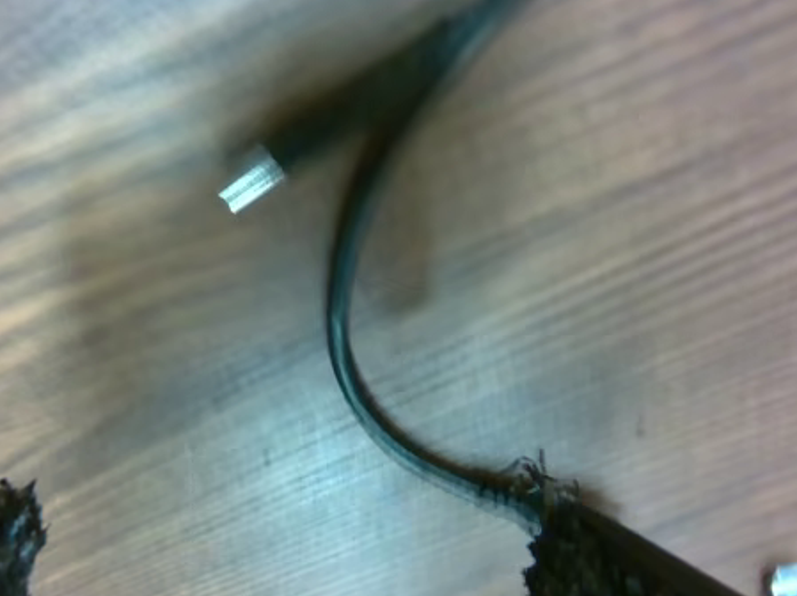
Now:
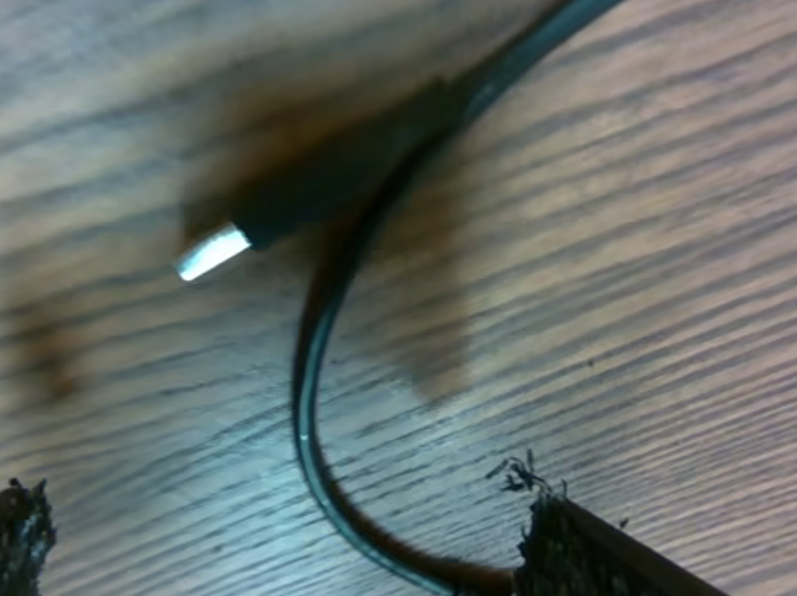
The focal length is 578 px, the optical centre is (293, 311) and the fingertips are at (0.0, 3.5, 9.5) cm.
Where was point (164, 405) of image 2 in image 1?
[215, 330]
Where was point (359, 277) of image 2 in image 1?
[381, 207]
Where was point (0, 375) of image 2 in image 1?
[74, 304]
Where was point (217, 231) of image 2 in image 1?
[254, 168]
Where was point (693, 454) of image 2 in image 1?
[706, 365]
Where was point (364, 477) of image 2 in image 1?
[397, 394]
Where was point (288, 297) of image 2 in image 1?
[317, 227]
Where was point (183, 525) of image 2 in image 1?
[237, 441]
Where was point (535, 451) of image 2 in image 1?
[554, 366]
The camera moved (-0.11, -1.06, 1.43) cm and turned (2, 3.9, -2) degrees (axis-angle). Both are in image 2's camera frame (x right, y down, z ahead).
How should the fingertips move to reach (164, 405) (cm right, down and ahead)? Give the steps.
In image 1: (215, 330)
Lens distortion: small
Without the rotation = (215, 330) rotated by (-2, -3.9, 2) degrees = (173, 347)
Parallax in y = 347 − 405 = -58 px
Pixels from centre = 347 − 311 = 36 px
Depth = (focal length × move down − pixels from centre × move ahead) ÷ parallax = (578 × (-1.06) − 36 × 1.43) ÷ (-58) = (-612.68 − 51.48) ÷ (-58) = -664.16 ÷ (-58) = 11.5 cm
Right of the camera = (x − centre x) × depth ÷ focal length = (164 − 293) × 11.5 ÷ 578 = -2.6 cm
Down from the camera = (y − centre y) × depth ÷ focal length = (405 − 311) × 11.5 ÷ 578 = 1.9 cm
Offset = (right, down, depth) − fingertips = (-2.6, 1.9, 11.5) − (0.0, 3.5, 9.5) = (-2.6, -1.6, 2.0) cm
Between the fingers? no
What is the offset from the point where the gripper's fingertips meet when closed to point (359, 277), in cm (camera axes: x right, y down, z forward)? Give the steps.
In image 1: (381, 207)
Lens distortion: small
Without the rotation = (381, 207) rotated by (-2, -3.9, 2) degrees = (344, 231)
Parallax in y = 231 − 277 = -46 px
Pixels from centre = 231 − 311 = -80 px
Depth = (focal length × move down − pixels from centre × move ahead) ÷ parallax = (578 × (-1.06) − (-80) × 1.43) ÷ (-46) = (-612.68 − (-114.4)) ÷ (-46) = -498.28 ÷ (-46) = 10.8 cm
Right of the camera = (x − centre x) × depth ÷ focal length = (359 − 293) × 10.8 ÷ 578 = 1.2 cm
Down from the camera = (y − centre y) × depth ÷ focal length = (277 − 311) × 10.8 ÷ 578 = -0.6 cm
Offset = (right, down, depth) − fingertips = (1.2, -0.6, 10.8) − (0.0, 3.5, 9.5) = (1.2, -4.1, 1.3) cm
Between the fingers? no
